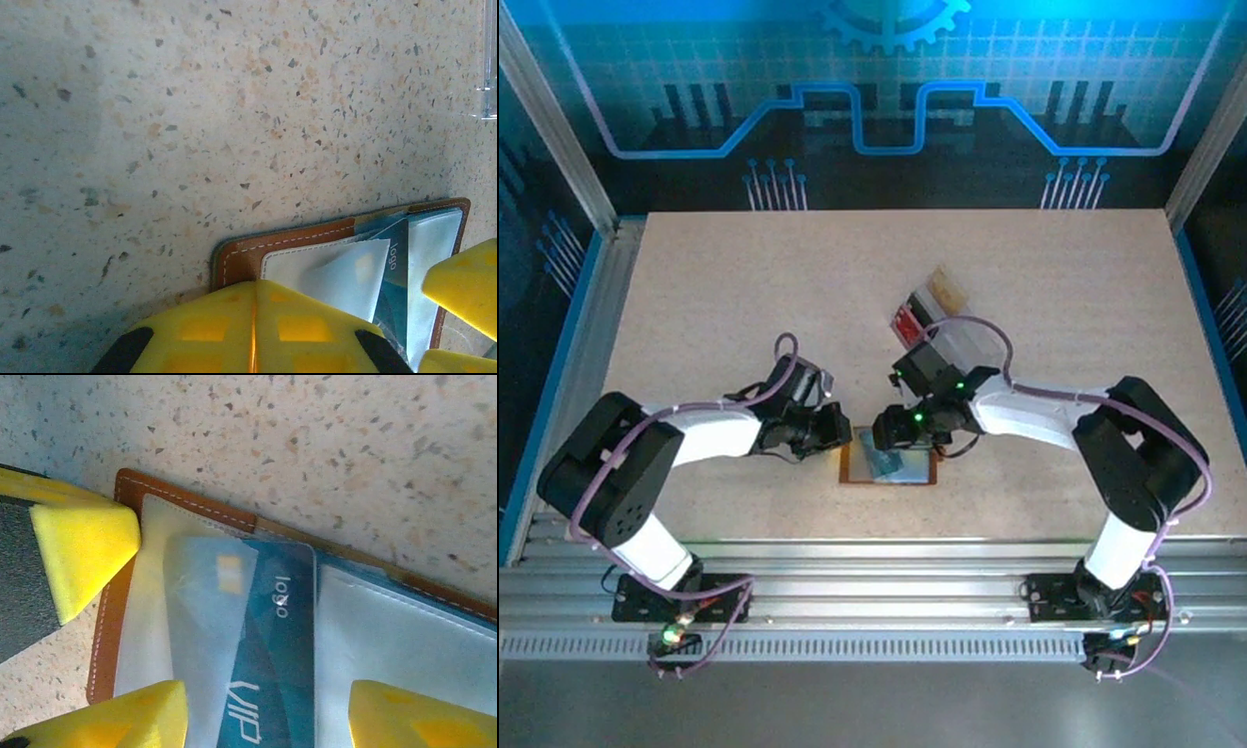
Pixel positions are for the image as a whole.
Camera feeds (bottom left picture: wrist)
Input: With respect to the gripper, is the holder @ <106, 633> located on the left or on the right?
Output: Left
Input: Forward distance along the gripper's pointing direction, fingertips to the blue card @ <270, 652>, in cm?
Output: About 2.1 centimeters
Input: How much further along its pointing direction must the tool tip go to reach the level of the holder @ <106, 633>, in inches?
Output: About 2.2 inches
